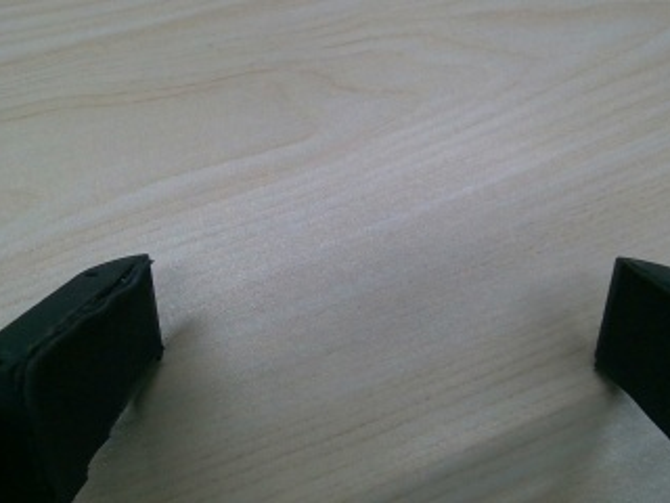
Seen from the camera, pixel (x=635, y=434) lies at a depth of 9 centimeters.
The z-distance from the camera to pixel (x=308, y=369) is 10 centimeters.
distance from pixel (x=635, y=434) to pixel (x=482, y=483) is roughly 3 centimeters
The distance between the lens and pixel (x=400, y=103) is 13 centimeters.
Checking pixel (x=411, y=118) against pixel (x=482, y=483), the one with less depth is pixel (x=482, y=483).
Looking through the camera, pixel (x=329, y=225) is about 11 centimeters away.
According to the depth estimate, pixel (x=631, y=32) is 14 centimeters from the camera.
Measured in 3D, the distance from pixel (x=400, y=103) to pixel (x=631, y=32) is 8 centimeters.
